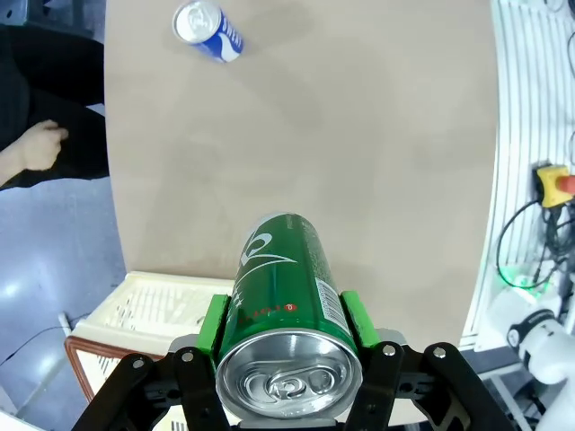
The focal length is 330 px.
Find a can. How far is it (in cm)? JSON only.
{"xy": [290, 365], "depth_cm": 10.1}
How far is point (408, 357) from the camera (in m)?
0.101
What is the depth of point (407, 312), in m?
0.509
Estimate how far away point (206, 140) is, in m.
0.438
